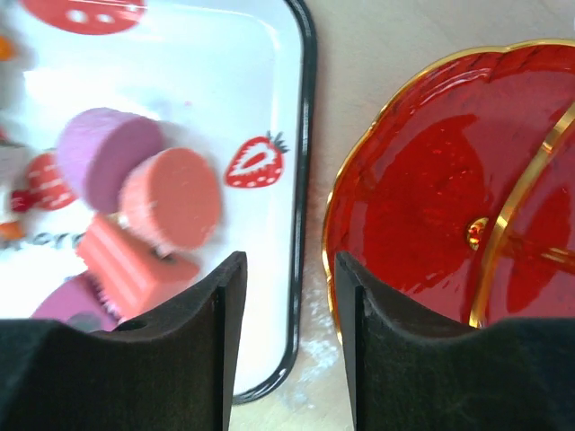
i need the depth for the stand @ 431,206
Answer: ~23.0 cm
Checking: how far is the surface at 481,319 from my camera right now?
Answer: ~24.4 cm
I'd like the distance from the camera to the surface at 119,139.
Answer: ~16.7 cm
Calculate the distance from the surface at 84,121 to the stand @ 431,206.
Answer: ~20.3 cm
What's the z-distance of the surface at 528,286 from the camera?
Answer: ~24.6 cm
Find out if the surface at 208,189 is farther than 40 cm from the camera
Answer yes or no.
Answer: no
